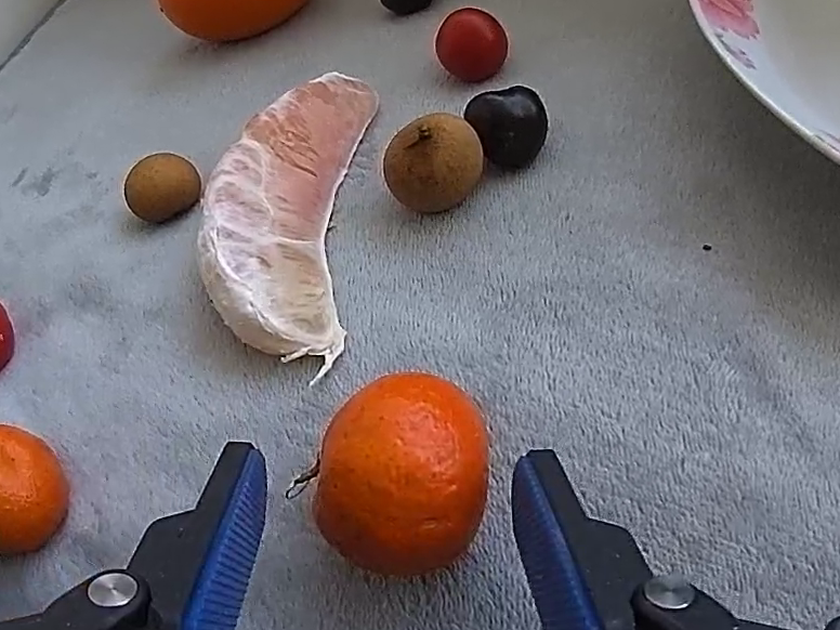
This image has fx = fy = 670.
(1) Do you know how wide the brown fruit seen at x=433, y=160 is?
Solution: approx. 0.028 m
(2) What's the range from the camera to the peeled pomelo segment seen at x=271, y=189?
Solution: approx. 0.198 m
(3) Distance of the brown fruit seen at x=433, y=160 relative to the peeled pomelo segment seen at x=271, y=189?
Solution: approx. 0.052 m
